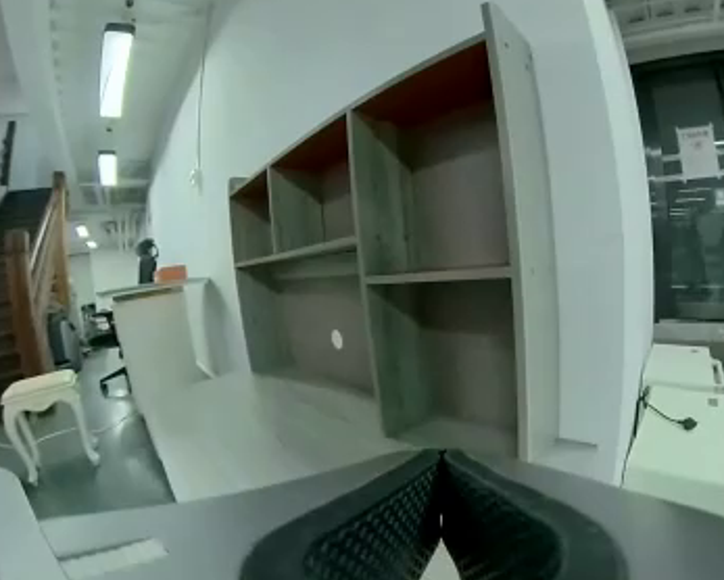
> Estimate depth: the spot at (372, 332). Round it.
49 centimeters.
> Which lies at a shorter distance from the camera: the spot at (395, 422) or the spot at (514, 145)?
The spot at (514, 145).
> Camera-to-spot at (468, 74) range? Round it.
35 centimeters.
